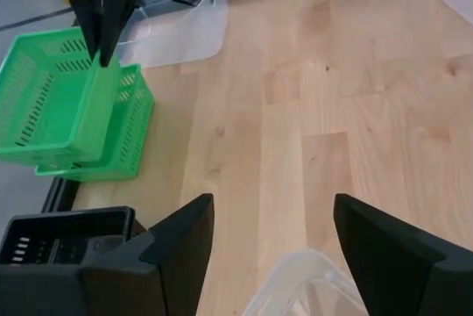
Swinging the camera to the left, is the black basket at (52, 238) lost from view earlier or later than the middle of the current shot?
later
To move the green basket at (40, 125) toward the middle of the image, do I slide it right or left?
right
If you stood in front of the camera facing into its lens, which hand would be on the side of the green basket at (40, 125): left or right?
right
